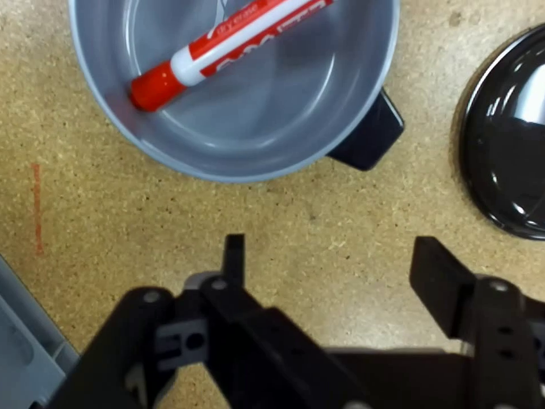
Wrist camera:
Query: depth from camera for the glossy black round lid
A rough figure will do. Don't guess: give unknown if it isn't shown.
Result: The depth is 226 mm.
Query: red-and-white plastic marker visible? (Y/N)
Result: Y
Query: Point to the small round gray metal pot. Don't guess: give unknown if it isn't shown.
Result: (256, 117)
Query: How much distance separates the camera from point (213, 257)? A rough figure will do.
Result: Depth: 243 mm.
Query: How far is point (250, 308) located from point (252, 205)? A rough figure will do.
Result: Close to 131 mm.
